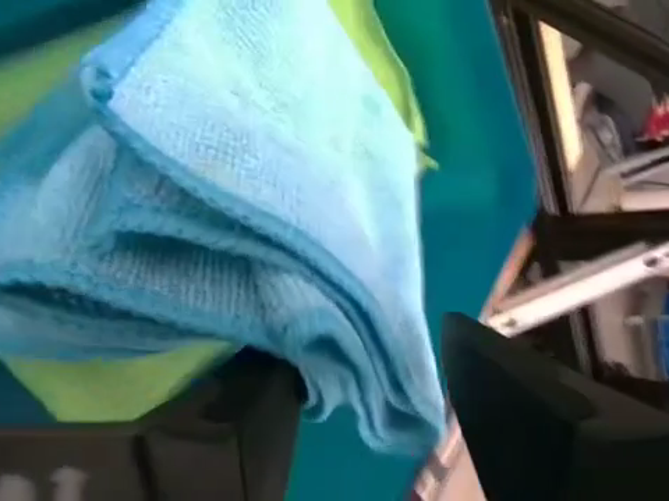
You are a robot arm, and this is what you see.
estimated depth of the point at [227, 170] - 0.09 metres
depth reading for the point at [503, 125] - 0.23 metres
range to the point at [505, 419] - 0.07 metres
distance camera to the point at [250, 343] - 0.09 metres
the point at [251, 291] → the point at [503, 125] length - 0.19 metres
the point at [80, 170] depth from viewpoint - 0.10 metres
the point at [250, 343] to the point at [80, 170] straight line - 0.05 metres
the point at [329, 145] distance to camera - 0.11 metres
